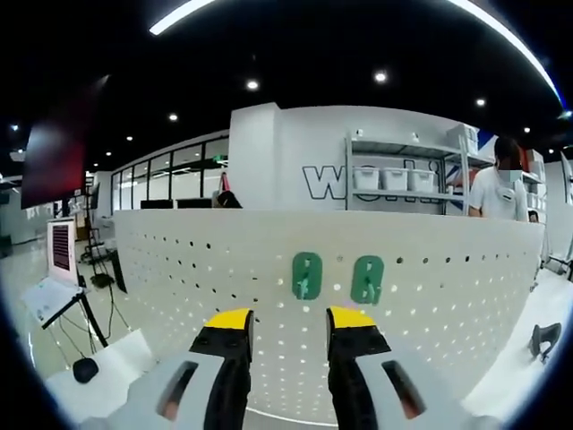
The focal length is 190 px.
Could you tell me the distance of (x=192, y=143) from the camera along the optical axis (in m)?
3.50

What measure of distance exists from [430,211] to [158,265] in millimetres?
2833

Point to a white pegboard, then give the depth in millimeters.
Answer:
[430, 296], 129 millimeters

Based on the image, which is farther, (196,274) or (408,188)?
(408,188)

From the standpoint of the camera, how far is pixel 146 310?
0.816 feet

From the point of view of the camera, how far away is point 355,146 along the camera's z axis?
1.97 meters

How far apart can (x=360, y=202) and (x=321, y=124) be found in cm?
121.9

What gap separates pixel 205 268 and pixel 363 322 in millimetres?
166

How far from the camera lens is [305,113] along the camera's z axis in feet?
8.12

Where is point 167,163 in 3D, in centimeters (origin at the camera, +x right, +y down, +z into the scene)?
(-294.7, -140.7, 374.9)

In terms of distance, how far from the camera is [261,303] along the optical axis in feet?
0.57

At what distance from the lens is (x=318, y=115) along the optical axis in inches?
95.63

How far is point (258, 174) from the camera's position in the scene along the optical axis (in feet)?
8.03

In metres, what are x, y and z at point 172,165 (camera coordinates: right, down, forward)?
(-2.759, -1.326, 3.706)

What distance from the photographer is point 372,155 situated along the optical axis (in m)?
2.27

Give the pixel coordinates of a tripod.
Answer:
[94, 321]

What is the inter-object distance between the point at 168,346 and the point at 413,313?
1.296 feet

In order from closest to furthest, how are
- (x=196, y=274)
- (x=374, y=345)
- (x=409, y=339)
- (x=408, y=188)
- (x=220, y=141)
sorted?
1. (x=374, y=345)
2. (x=409, y=339)
3. (x=196, y=274)
4. (x=408, y=188)
5. (x=220, y=141)

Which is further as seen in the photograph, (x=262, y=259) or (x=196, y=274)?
(x=196, y=274)
